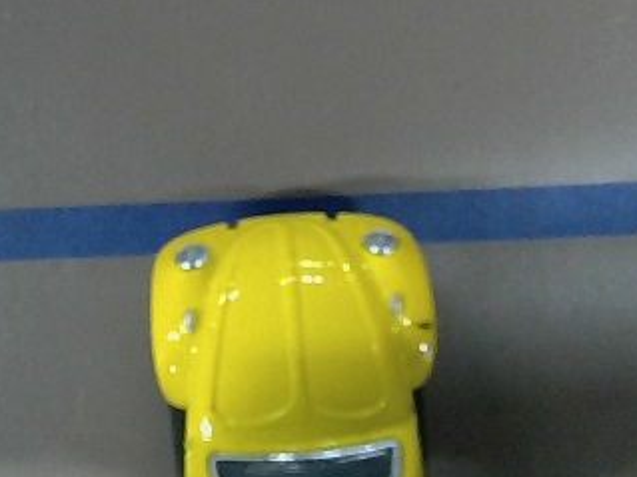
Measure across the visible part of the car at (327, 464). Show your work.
Real span ~ 3.9 cm
Opposite edges: (181, 468), (421, 463)
Span in the image = sqrt((421 - 181)**2 + (468 - 463)**2) = 240 px
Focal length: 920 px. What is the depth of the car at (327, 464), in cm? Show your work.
Distance = focal length * real span / span in the image = 920 * 3.9 / 240 = 14.9 cm
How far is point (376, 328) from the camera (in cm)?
15.3
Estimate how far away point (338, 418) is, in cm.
15.0
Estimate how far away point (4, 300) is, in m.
0.183
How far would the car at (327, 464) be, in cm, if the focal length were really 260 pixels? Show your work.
Distance = focal length * real span / span in the image = 260 * 3.9 / 240 = 4.2 cm
